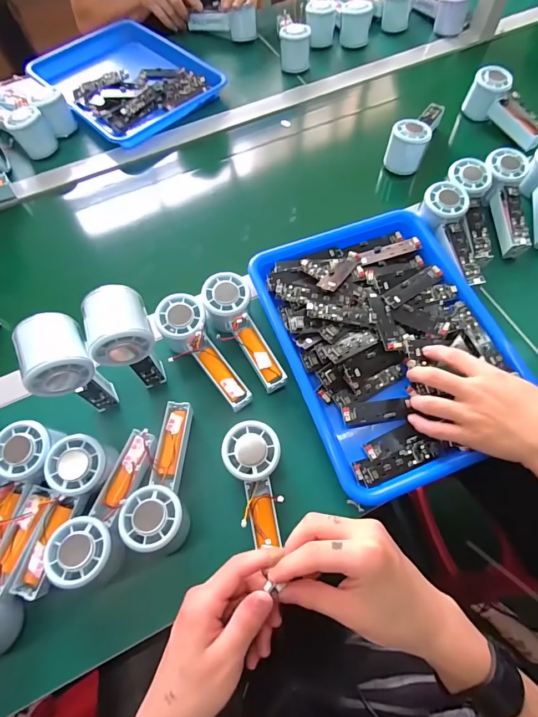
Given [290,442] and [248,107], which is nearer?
[290,442]

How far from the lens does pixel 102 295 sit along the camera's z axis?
366mm

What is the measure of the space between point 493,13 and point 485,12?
0.016 meters

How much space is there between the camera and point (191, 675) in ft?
0.890

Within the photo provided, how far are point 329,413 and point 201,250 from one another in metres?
0.318

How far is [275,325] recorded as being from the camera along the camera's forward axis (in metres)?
0.472

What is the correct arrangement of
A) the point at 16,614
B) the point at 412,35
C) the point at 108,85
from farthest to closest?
the point at 412,35, the point at 108,85, the point at 16,614

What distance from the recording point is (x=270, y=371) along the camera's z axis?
0.456 meters

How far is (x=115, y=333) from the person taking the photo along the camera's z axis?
349 millimetres

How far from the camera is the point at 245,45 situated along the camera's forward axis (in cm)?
80.7

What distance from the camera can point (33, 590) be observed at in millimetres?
371

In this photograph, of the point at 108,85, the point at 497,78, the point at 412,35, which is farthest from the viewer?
the point at 412,35

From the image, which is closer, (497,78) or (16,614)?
(16,614)

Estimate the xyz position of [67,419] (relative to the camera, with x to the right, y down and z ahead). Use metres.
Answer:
(-0.277, 0.084, 0.536)

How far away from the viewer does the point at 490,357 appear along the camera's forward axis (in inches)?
17.74

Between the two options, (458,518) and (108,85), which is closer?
(108,85)

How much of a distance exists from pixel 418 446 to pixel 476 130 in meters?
0.616

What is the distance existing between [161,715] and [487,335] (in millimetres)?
474

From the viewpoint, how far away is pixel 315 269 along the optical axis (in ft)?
1.639

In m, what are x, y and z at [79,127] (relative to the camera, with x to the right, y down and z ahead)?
(-0.340, -0.414, 0.699)

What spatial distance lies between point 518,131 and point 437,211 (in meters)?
0.285

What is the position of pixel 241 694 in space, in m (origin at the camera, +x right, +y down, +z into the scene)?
(-0.027, 0.326, 0.378)

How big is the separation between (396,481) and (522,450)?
11.9 centimetres
